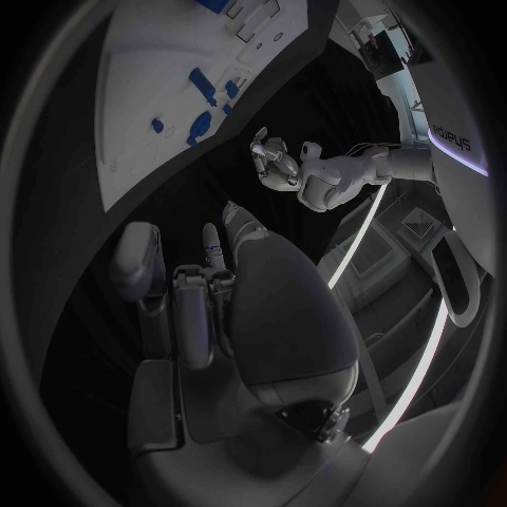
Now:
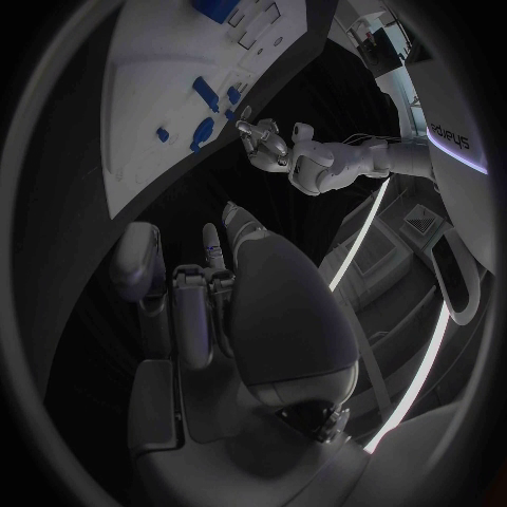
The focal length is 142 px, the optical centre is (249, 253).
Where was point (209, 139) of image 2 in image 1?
[207, 135]
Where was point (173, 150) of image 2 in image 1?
[169, 143]
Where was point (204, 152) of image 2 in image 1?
[201, 147]
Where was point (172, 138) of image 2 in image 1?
[168, 131]
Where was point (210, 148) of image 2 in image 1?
[208, 143]
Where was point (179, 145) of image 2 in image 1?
[175, 138]
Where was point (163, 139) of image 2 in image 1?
[157, 131]
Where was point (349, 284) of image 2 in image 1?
[346, 286]
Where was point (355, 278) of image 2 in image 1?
[352, 279]
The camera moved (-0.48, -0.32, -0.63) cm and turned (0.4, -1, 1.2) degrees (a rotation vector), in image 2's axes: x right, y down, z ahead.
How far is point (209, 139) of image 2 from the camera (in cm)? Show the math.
Match in image 1: (207, 135)
Lens distortion: too large to triangulate
Depth: about 37.8 cm
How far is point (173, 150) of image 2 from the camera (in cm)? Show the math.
Match in image 1: (169, 143)
Lens distortion: too large to triangulate
Depth: about 23.8 cm
